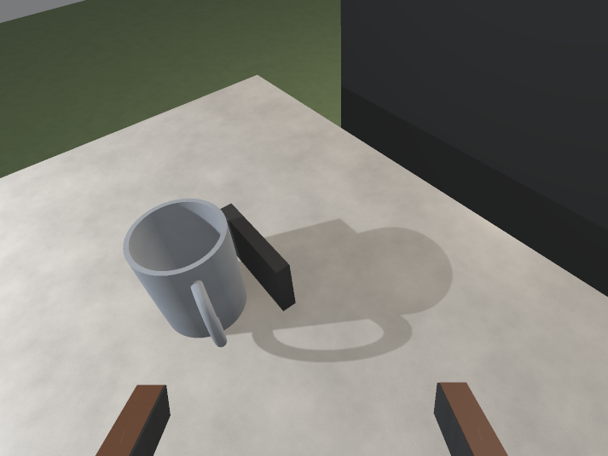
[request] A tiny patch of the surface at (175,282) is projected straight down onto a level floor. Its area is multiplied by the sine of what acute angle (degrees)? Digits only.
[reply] 0
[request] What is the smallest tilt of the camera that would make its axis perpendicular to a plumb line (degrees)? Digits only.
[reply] 47
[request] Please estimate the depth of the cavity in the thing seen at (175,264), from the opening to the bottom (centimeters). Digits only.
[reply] 10
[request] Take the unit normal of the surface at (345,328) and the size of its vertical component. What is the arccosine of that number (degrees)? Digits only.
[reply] 0
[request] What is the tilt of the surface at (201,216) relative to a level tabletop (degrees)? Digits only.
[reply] 90
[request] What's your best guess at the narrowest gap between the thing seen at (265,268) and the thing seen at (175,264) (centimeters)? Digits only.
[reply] 1
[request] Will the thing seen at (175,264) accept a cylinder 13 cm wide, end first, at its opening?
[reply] No.
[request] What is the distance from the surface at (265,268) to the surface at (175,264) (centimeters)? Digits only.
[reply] 10
